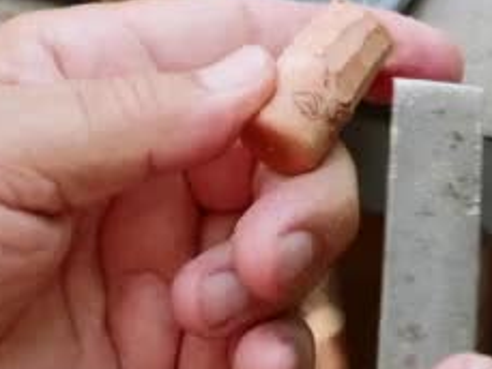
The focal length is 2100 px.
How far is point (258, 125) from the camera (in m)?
0.471
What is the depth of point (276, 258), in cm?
46.6
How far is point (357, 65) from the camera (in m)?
0.475
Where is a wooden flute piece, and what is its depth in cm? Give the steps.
Pixel: (319, 89)
Opposite edges: (269, 166), (366, 11)
Span in pixels = √((366 − 269)² + (166 − 11)²) = 183 px
Actual span ≈ 4.1 cm
Depth = focal length × actual span ÷ span in pixels = 2100 × 4.1 ÷ 183 = 47.0 cm
